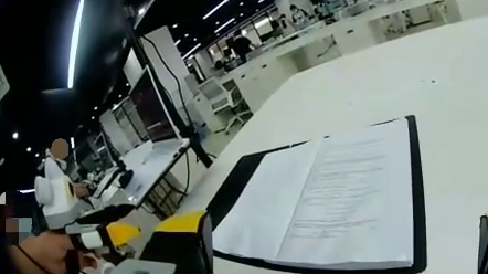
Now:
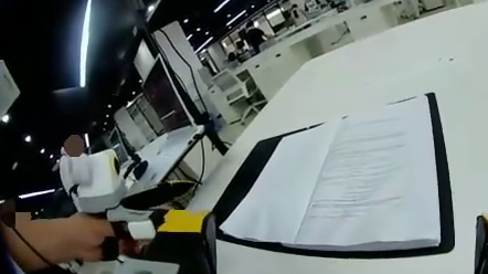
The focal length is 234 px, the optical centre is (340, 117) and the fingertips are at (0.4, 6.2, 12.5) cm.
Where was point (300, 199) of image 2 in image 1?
[282, 218]
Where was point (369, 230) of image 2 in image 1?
[346, 250]
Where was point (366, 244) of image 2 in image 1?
[343, 264]
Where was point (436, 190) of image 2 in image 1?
[411, 213]
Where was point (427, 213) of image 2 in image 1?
[401, 236]
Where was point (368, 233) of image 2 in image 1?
[345, 253]
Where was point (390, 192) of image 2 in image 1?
[367, 215]
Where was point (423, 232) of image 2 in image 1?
[396, 254]
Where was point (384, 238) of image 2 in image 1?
[360, 258]
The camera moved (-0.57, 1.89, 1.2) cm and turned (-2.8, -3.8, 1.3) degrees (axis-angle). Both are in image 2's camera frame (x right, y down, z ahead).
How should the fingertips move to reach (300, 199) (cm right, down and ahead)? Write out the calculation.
Match in image 1: (282, 218)
Lens distortion: too large to triangulate
Estimated depth: about 35.2 cm
Right of the camera: about -6.3 cm
Down from the camera: about 13.0 cm
Offset = (right, down, depth) - fingertips = (-6.3, 13.0, 35.2) - (0.4, 6.2, 12.5) = (-6.7, 6.8, 22.7) cm
If I closed now, would that point be between the fingertips? no
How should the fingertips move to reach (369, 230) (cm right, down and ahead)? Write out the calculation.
Match in image 1: (346, 250)
Lens distortion: too large to triangulate
Estimated depth: about 24.7 cm
Right of the camera: about 3.3 cm
Down from the camera: about 13.1 cm
Offset = (right, down, depth) - fingertips = (3.3, 13.1, 24.7) - (0.4, 6.2, 12.5) = (2.9, 6.9, 12.2) cm
If I closed now, would that point be between the fingertips? no
